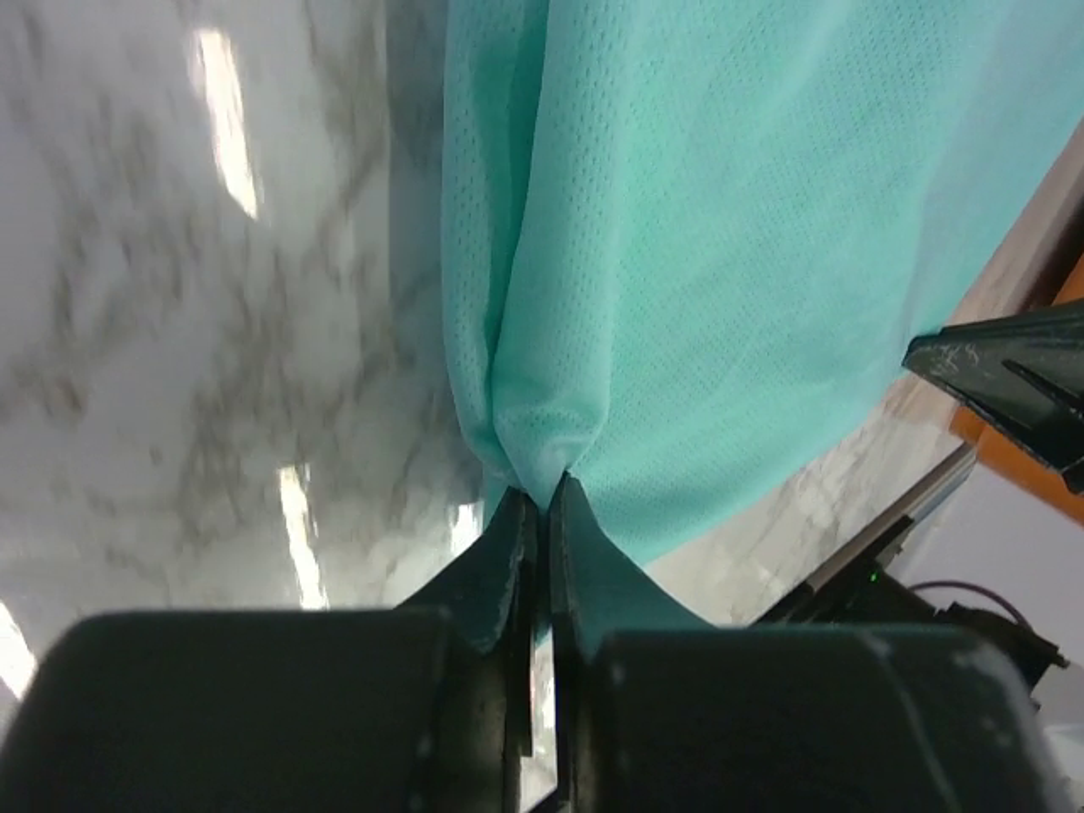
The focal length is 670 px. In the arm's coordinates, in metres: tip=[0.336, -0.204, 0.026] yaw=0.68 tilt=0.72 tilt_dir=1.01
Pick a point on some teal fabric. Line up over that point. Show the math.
Teal fabric: pixel (717, 202)
Spot straight below the gripper: (503, 457)
Error right in the picture ≈ 0.065 m
Error up in the picture ≈ 0.047 m
Picture right, in the arm's axes = (cos(yaw), sin(yaw)) = (cos(0.68), sin(0.68)) = (0.778, 0.629)
Picture up, in the arm's axes = (-sin(yaw), cos(yaw)) = (-0.629, 0.778)
Move = error right × picture right + error up × picture up = 0.065 × (0.778, 0.629) + 0.047 × (-0.629, 0.778) = (0.021, 0.077) m
New position = tip + move = (0.336, -0.204) + (0.021, 0.077) = (0.357, -0.127) m
Distance to move = √(0.021² + 0.077²) = 0.080 m
Lined up to begin with (within 0.02 m)? 0.080 ≥ 0.02, so no
